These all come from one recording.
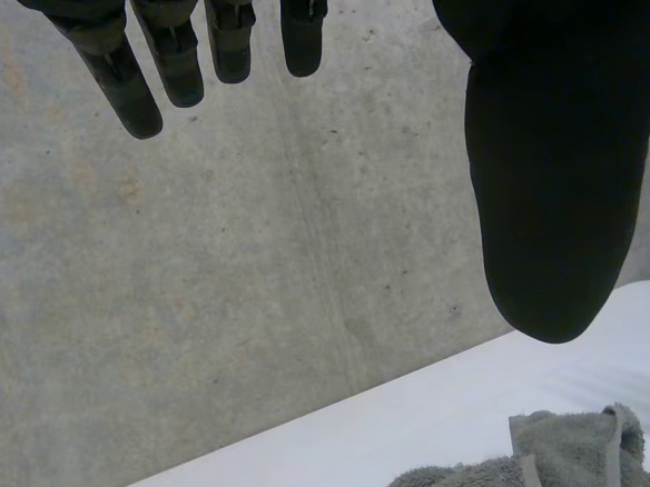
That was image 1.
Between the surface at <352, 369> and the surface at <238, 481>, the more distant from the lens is the surface at <352, 369>.
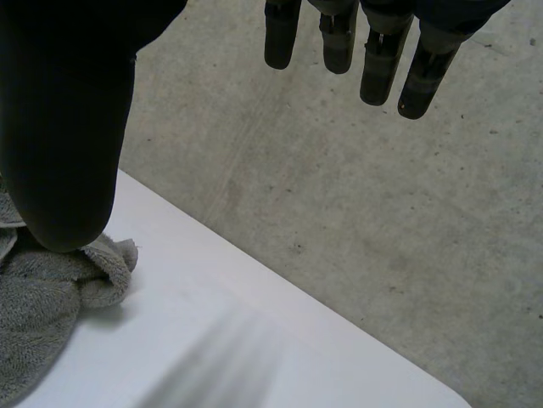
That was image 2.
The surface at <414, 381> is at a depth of 61 centimetres.
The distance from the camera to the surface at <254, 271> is 69 centimetres.
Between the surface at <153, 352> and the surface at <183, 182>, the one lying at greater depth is the surface at <183, 182>.
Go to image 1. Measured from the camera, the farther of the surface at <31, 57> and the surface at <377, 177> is the surface at <377, 177>.
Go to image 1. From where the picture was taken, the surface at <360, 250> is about 73 centimetres away.
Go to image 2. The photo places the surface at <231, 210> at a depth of 74 centimetres.
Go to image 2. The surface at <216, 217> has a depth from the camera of 75 centimetres.
